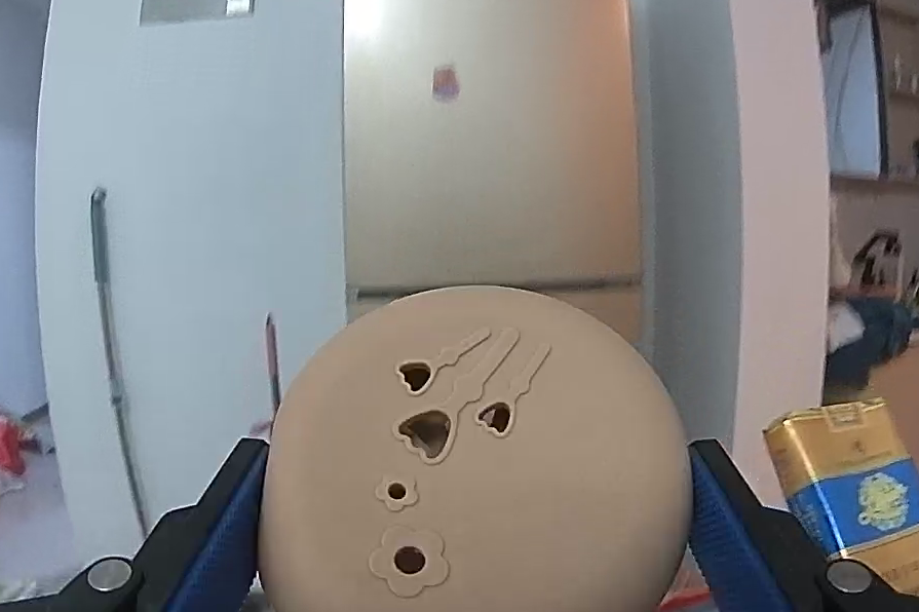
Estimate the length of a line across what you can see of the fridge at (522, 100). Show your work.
Actual size ~ 51.1 cm
Edges: (345, 102), (634, 99)
Size in the image = sqrt((634 - 345)**2 + (102 - 99)**2) = 289 px
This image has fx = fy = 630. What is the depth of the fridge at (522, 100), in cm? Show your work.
Distance from the camera = focal length * actual size / size in the image = 630 * 51.1 / 289 = 111.4 cm
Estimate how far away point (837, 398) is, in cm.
130.8
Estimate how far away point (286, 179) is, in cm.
151.1
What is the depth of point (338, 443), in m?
0.105
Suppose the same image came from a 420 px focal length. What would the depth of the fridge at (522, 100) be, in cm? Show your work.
Distance from the camera = focal length * actual size / size in the image = 420 * 51.1 / 289 = 74.3 cm
